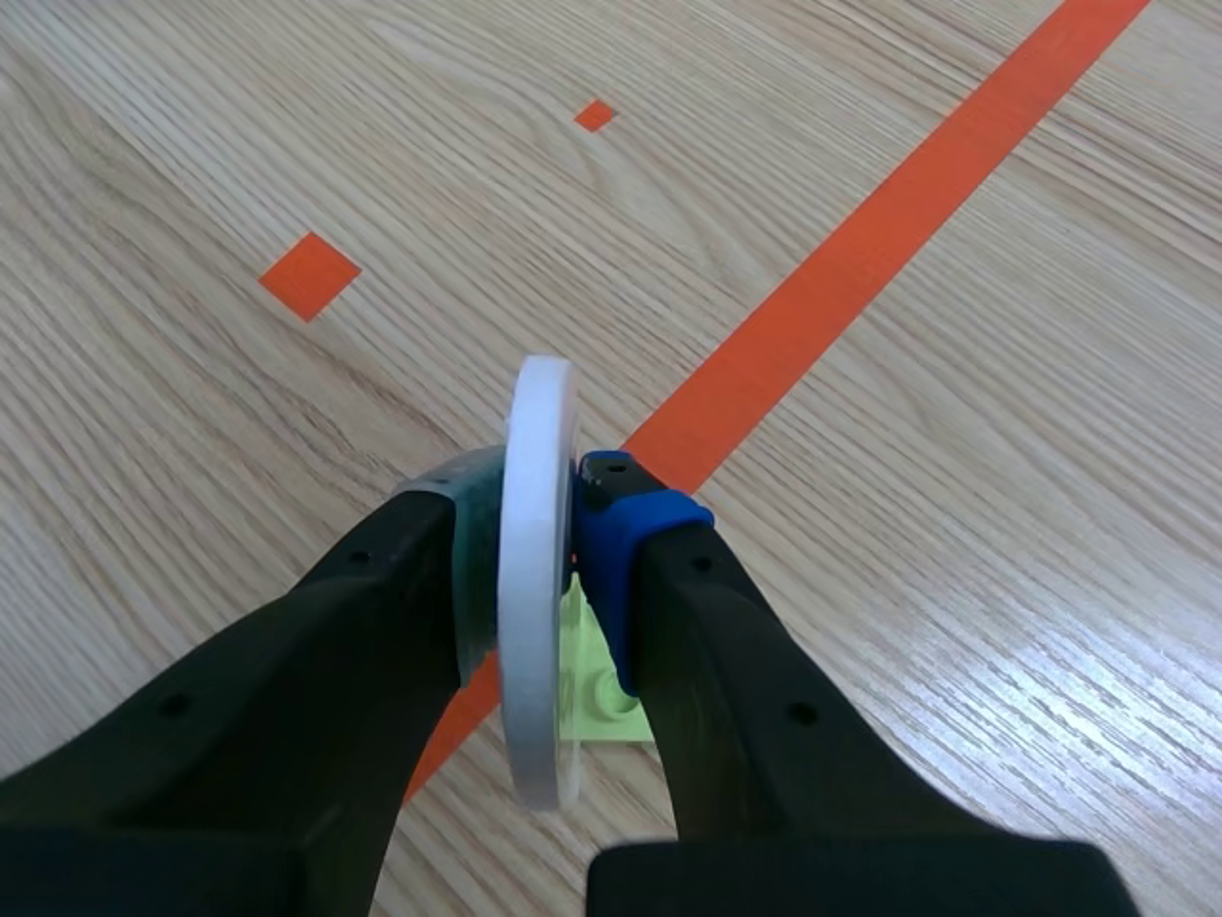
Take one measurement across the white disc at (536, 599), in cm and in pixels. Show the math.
True span ≈ 6.1 cm
Endpoints: (535, 358), (538, 809)
Apparent span = √((538 - 535)² + (809 - 358)²) = 451 px
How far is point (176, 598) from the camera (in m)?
0.161
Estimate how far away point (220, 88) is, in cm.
21.5
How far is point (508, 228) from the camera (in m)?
0.197
